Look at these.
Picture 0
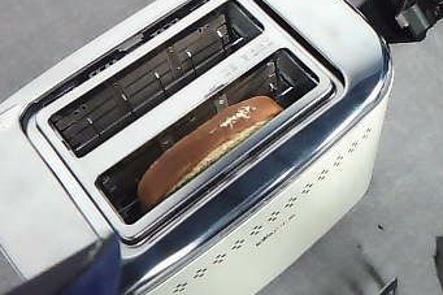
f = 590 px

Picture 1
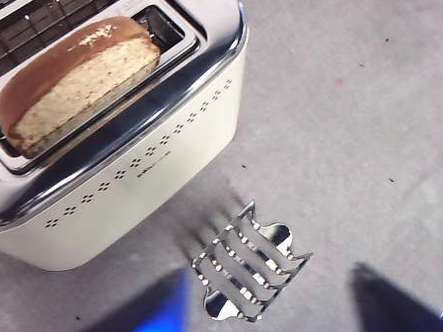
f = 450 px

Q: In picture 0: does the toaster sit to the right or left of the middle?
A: left
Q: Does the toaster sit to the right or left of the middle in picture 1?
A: left
